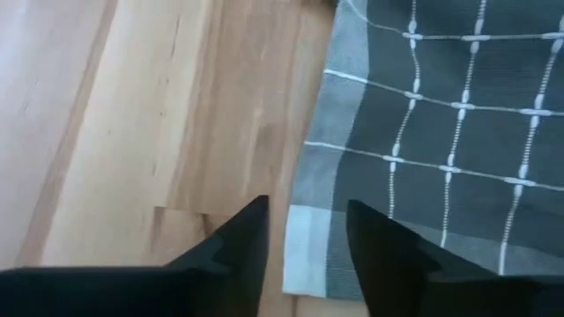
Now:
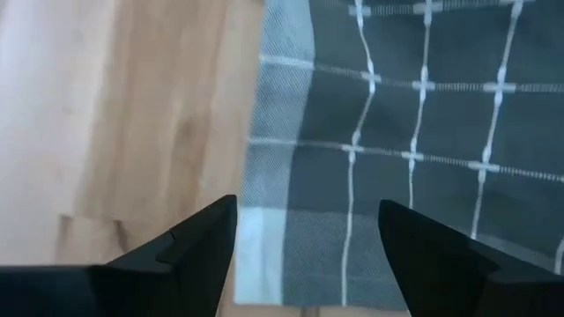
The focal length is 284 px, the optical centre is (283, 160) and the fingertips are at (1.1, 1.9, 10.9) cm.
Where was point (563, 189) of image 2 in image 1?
out of view
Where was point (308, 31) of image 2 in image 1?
[365, 52]
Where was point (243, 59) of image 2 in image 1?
[312, 74]
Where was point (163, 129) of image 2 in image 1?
[244, 132]
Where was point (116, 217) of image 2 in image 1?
[203, 210]
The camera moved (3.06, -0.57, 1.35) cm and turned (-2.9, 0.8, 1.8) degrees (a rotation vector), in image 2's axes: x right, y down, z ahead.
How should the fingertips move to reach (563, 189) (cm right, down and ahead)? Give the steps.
In image 1: out of view, so can't triangulate
Depth ≈ 12.4 cm
Right of the camera = (x − centre x) × depth / focal length = (563 − 283) × 12.4 / 284 = 12.2 cm
Down from the camera = (y − centre y) × depth / focal length = (189 − 160) × 12.4 / 284 = 1.3 cm
From the fingertips = (right, down, depth) − fingertips = (12.2, 1.3, 12.4) − (1.1, 1.9, 10.9) = (11.1, -0.6, 1.5) cm
Between the fingers? no
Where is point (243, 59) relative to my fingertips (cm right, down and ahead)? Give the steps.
In image 1: (312, 74)
Lens distortion: small
With the camera's turn undone = (312, 74) rotated by (2.9, -0.8, -1.8) degrees = (305, 57)
Shift in x = 305 − 243 = 62 px
Pixels from centre = 305 − 283 = 22 px
Depth = (focal length × move right − pixels from centre × move ahead) / shift = (284 × 3.06 − 22 × 1.35) / 62 = (869.04 − 29.7) / 62 = 839.34 / 62 = 13.5 cm
Right of the camera = (x − centre x) × depth / focal length = (243 − 283) × 13.5 / 284 = -1.9 cm
Down from the camera = (y − centre y) × depth / focal length = (59 − 160) × 13.5 / 284 = -4.8 cm
From the fingertips = (right, down, depth) − fingertips = (-1.9, -4.8, 13.5) − (1.1, 1.9, 10.9) = (-3.0, -6.7, 2.6) cm
Between the fingers? no
